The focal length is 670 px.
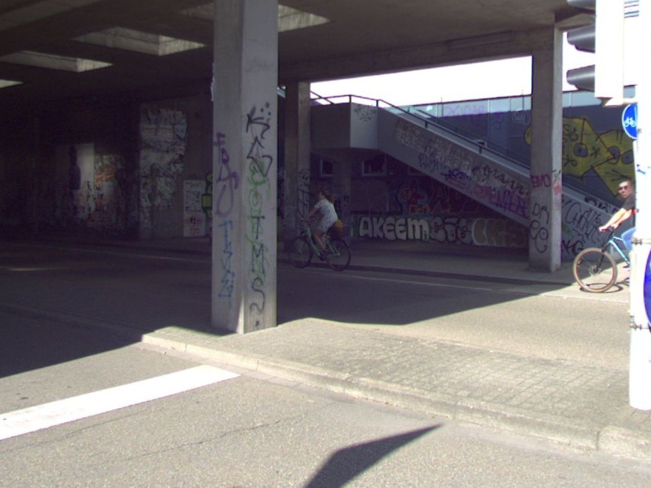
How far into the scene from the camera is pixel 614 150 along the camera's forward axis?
1560cm

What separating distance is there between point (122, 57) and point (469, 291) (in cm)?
1023

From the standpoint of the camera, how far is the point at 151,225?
74.8 ft

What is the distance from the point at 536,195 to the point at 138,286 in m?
8.85

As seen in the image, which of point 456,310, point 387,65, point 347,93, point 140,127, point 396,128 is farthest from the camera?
point 140,127

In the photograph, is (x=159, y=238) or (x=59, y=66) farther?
(x=159, y=238)

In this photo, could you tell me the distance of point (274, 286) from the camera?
725 cm

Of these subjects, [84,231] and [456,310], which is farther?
[84,231]

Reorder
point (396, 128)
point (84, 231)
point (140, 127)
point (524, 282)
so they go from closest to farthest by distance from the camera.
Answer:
point (524, 282) < point (396, 128) < point (140, 127) < point (84, 231)

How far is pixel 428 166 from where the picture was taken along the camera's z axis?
668 inches

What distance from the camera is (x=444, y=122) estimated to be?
18.7 m

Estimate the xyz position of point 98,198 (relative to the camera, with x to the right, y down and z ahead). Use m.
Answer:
(-7.95, -1.58, 24.30)

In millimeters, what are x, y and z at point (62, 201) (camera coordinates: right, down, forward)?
(-9813, -1582, 25985)

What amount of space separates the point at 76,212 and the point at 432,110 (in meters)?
14.0

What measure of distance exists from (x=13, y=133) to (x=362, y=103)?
16.0 m

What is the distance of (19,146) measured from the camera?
28.2 m

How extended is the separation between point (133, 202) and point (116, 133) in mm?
2650

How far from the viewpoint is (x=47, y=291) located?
10.5 meters

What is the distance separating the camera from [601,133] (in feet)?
51.7

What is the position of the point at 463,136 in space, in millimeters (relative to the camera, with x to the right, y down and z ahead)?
(3864, -2924, 18272)

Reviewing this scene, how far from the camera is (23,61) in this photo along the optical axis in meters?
18.0

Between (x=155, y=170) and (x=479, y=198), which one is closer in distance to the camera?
(x=479, y=198)

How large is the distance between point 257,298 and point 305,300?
10.2ft
